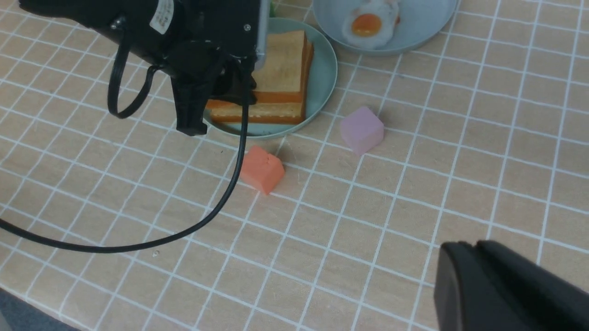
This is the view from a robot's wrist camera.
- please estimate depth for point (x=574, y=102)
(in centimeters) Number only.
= 46.6
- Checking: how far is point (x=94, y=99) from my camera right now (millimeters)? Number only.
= 571
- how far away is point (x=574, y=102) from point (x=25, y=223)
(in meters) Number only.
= 0.647
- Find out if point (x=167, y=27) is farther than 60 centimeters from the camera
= no
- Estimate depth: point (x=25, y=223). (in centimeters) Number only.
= 49.8
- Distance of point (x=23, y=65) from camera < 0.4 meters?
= no
